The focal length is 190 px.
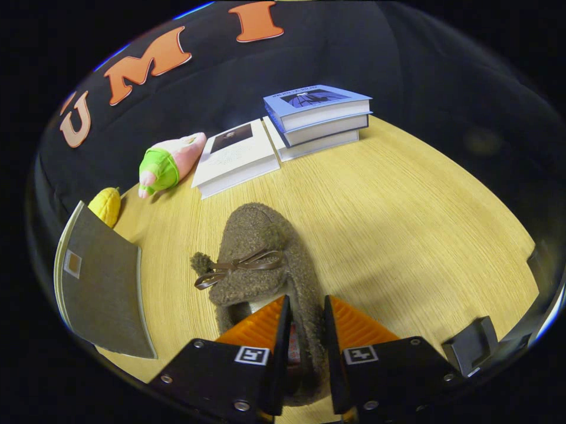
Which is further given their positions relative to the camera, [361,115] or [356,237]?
[361,115]

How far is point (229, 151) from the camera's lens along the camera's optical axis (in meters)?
0.382

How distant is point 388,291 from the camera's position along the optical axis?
14.9 centimetres

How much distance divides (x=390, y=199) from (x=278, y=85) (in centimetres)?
61.0

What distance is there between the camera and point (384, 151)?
0.311 meters

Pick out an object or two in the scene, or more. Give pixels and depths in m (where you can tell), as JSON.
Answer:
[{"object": "dark bracket", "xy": [471, 341]}, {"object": "white book", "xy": [234, 159], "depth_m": 0.344}, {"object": "yellow plush", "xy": [105, 205]}, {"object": "wooden table", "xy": [397, 224], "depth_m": 0.199}, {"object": "fuzzy brown shoe", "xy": [259, 253], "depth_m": 0.153}, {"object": "storage box", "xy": [99, 282]}]

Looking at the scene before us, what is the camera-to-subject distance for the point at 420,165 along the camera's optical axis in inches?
10.27

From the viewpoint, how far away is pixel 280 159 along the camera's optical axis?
34.9 centimetres

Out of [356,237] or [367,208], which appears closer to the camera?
[356,237]

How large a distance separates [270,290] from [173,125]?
744 millimetres

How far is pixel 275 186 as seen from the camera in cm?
30.5

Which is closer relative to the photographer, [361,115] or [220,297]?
[220,297]

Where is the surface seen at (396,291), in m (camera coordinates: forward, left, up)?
(0.146, -0.106, -0.088)

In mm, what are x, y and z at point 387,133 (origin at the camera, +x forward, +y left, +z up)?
(360, -228, 209)

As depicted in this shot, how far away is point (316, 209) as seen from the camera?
0.814ft

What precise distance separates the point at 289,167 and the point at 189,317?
0.310 m

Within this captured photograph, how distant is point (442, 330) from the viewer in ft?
0.324

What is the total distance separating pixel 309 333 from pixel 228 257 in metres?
0.099
